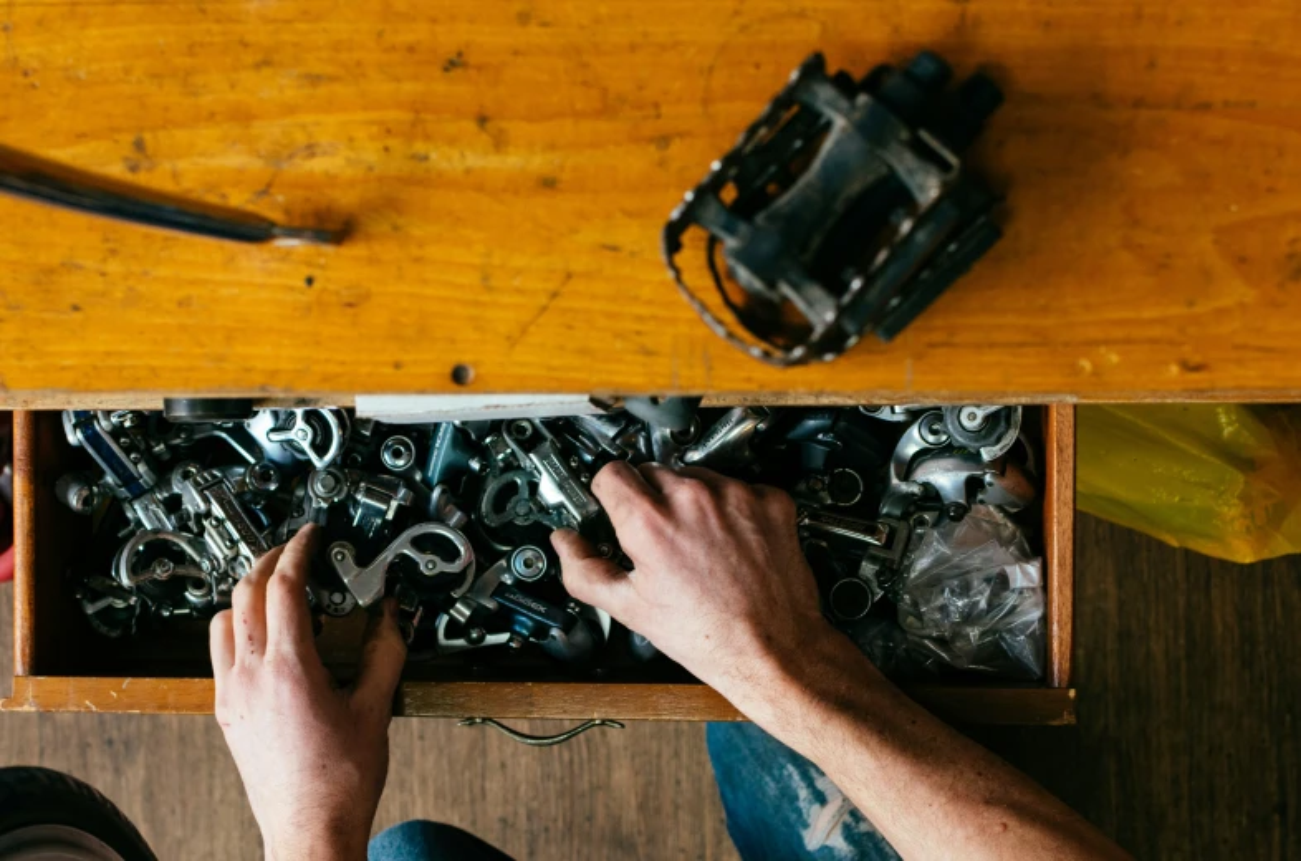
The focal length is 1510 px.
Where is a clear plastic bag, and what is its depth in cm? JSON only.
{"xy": [965, 605], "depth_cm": 69.3}
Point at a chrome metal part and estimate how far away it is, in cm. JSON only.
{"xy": [409, 550], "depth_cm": 68.1}
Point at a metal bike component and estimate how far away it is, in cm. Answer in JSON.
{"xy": [840, 211], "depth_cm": 48.7}
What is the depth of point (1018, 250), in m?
0.510
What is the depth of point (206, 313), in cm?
51.8
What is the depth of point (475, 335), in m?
0.517
